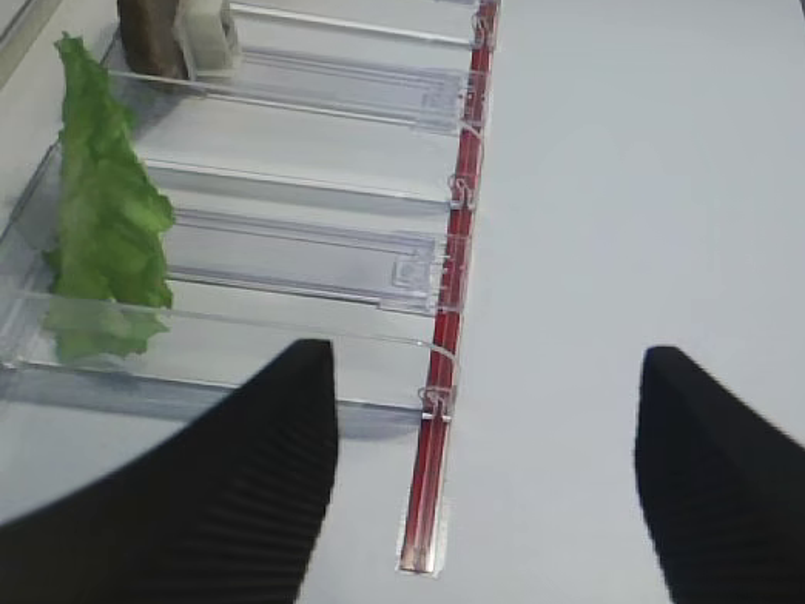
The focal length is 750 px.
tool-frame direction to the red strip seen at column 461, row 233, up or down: down
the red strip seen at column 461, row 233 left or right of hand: left
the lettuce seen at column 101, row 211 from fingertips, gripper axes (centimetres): 13 left, 2 down and 13 forward
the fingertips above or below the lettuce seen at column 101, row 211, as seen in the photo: below
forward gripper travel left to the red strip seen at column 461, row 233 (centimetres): 22
